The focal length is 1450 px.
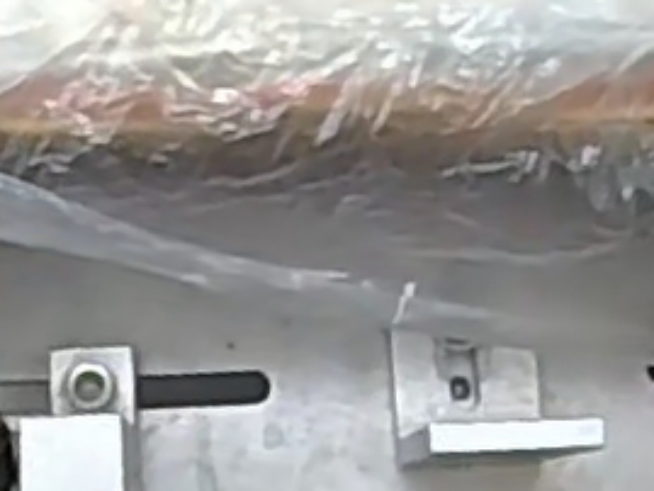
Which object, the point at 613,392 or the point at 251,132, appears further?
the point at 613,392

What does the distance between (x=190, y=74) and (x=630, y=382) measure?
6.20 inches

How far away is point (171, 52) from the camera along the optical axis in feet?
0.88

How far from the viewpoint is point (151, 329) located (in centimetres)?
36.1

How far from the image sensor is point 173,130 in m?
0.26

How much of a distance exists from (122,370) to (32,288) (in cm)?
4.1

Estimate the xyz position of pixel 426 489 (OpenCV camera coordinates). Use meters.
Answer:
(0.024, 0.059, 0.362)

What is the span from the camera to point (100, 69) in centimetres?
26.6

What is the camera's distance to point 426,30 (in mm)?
268

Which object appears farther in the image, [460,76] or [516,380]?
[516,380]

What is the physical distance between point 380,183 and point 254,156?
2.4 centimetres

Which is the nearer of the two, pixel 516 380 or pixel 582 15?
pixel 582 15

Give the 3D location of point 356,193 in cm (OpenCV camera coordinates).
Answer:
(0.5, -1.0, 27.2)

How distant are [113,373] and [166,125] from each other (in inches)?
3.85

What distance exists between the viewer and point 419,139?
0.27m

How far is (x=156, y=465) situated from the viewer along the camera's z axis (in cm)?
35.6

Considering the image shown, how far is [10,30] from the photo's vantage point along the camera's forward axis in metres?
0.27

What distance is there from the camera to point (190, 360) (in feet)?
1.19

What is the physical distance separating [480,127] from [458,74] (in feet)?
0.03

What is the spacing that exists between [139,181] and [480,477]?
0.14 m

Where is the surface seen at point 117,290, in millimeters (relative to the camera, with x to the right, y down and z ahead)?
(-52, 11, 362)
